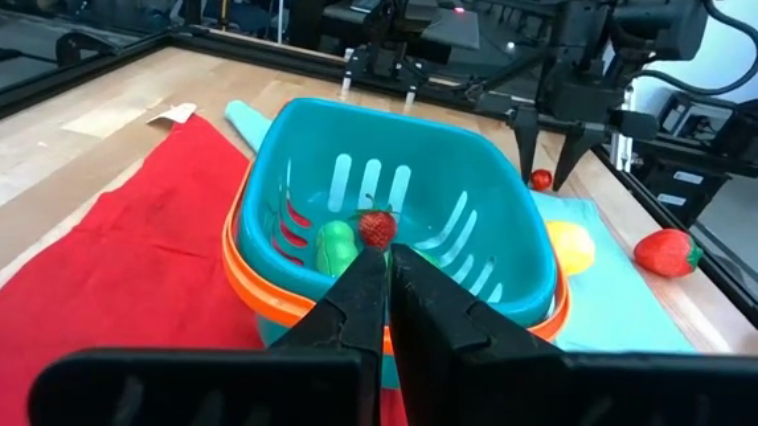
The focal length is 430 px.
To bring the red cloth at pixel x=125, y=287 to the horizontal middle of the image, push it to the right.
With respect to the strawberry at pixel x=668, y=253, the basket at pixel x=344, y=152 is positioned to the left in the frame.
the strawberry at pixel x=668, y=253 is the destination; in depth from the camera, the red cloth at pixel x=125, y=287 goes farther
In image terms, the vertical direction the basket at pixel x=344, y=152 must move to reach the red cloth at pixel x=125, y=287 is down.
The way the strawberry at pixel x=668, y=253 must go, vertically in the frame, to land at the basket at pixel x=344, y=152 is up.
